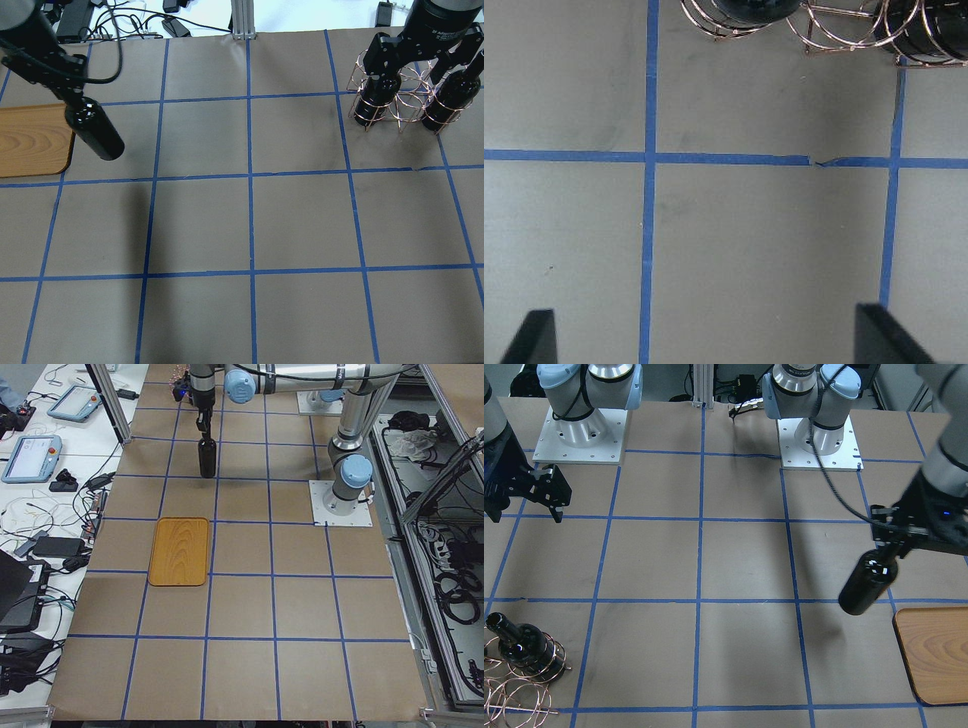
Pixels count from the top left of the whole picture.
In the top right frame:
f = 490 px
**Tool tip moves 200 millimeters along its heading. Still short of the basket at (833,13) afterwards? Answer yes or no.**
yes

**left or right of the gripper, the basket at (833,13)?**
Hmm, right.

